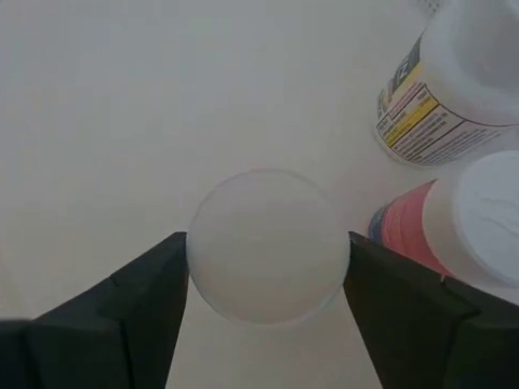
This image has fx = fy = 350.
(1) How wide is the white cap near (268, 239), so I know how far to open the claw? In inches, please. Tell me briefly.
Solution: Somewhere near 1.7 in.
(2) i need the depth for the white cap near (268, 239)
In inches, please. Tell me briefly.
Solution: Depth: 3.8 in.
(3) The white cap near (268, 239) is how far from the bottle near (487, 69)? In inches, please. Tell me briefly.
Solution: About 3.4 in, straight-line.
